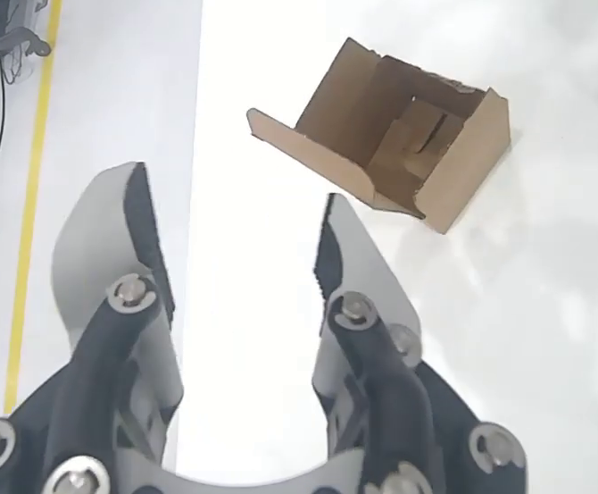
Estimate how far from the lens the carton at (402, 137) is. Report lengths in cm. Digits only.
34.0
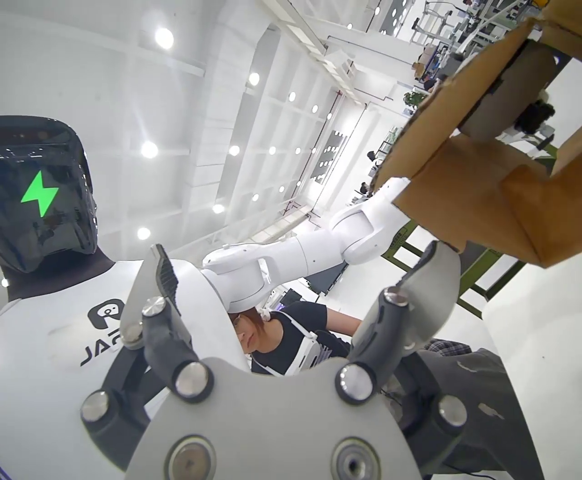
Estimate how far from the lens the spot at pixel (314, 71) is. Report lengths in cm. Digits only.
533.9
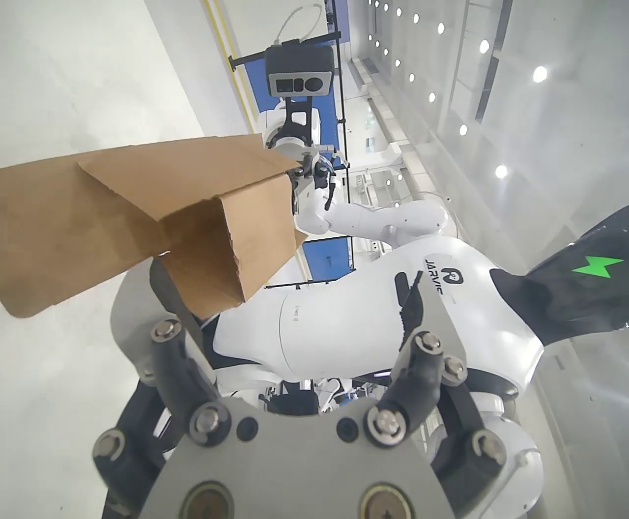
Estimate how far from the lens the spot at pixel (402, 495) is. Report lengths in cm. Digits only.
4.6
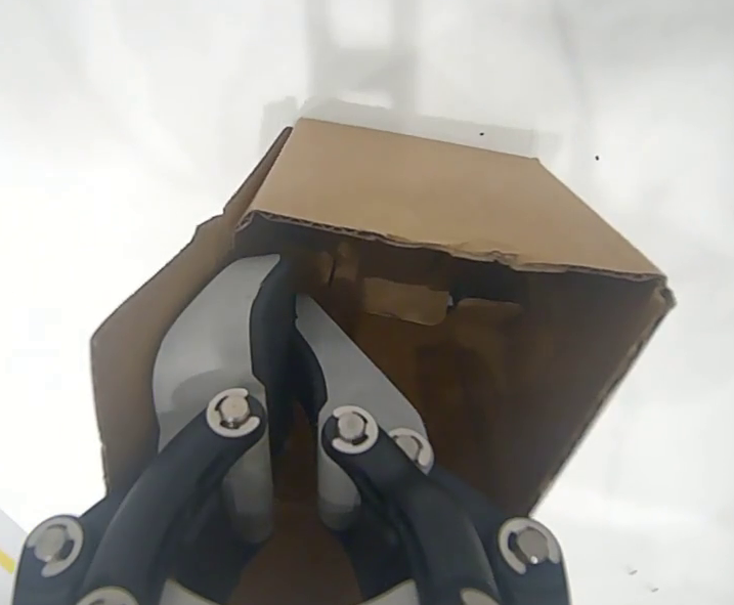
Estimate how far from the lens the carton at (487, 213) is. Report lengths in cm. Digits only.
11.9
